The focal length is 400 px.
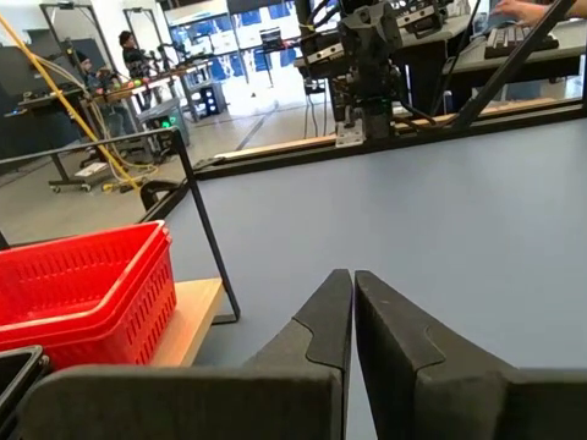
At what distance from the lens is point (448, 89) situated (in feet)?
3.26

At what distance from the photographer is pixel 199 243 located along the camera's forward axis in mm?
541

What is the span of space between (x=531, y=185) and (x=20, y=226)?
3.88m

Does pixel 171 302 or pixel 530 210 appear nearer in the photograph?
pixel 171 302

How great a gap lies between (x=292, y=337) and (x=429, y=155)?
63.5 centimetres

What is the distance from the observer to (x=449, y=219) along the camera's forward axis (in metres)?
0.45

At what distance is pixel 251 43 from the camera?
419.6cm

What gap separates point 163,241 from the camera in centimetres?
29.8

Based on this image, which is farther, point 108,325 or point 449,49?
point 449,49

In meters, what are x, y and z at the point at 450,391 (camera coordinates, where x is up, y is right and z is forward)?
(-0.021, 0.019, 0.046)

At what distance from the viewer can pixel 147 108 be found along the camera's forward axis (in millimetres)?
4317

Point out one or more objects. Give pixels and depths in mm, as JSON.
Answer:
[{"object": "blue-grey bench", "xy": [505, 208], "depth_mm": 441}, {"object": "wooden shelf", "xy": [190, 320], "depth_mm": 313}, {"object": "black post", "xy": [212, 241], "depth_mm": 340}]

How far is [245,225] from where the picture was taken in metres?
0.56

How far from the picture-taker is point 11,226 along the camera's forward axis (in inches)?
135.36

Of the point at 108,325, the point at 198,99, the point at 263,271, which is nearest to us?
the point at 108,325

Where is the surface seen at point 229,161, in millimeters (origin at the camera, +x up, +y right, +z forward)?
(120, -131, 824)

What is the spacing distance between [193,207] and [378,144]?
348 millimetres
